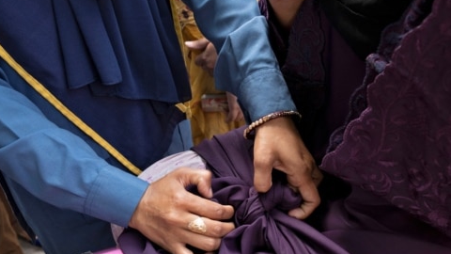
**Is it the point at (151, 42) or the point at (176, 241) that's closer to the camera?**
The point at (176, 241).

**What's the z-distance of the beaded bracelet at (266, 119) from the camera in cm? Round it.**
76cm.

**Give me the direct distance from the beaded bracelet at (266, 119) to the point at (151, 42). I need it in cm. Round it.**
23cm.

**So how far is the point at (176, 241) from the point at (303, 99) in cm? Round it.**
26cm.

**I need to know if the point at (20, 165) is closer than 50cm to the camera.**
No.

**Tell me how far into the scene the point at (303, 99) sits, measured from the camera. I need it in cm. Round it.**
79cm.

